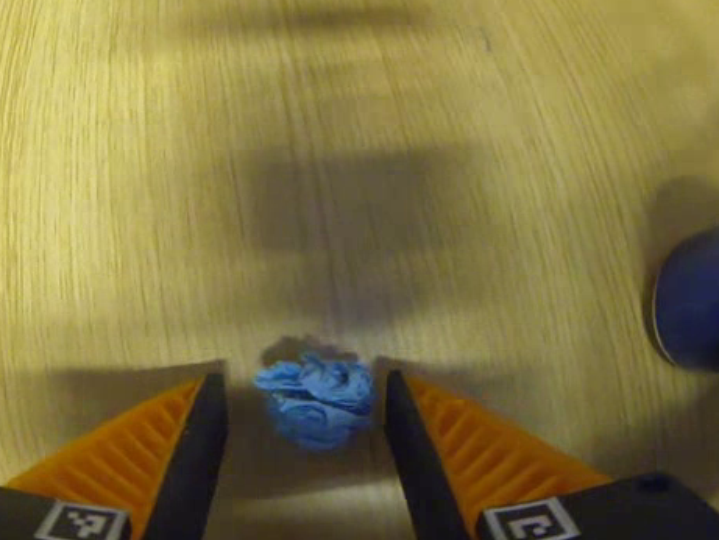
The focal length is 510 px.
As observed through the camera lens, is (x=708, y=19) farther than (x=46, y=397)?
Yes

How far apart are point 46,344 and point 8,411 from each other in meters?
0.039

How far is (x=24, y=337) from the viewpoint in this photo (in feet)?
0.516

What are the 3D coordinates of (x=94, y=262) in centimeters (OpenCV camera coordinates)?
(-9.5, 0.1, 16.4)

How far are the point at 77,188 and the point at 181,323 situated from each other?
71mm

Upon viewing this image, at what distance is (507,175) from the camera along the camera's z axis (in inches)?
7.48

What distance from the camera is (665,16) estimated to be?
22.0cm

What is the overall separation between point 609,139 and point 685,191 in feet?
0.175

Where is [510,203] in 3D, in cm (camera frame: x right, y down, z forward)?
(6.0, -2.8, 18.9)

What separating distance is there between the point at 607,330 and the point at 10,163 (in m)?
0.257

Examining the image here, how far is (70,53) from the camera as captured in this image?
0.549ft

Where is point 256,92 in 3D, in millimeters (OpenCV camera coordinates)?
(-39, -77, 178)

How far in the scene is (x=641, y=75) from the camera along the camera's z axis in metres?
0.210

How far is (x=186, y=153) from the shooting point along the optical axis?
0.564 ft

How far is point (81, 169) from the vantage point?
16.5 centimetres

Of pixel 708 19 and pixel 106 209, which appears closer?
pixel 106 209

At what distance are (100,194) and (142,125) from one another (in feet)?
0.113

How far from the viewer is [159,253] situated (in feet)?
0.550

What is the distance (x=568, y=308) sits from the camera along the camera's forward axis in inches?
7.46

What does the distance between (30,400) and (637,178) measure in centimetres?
27.4
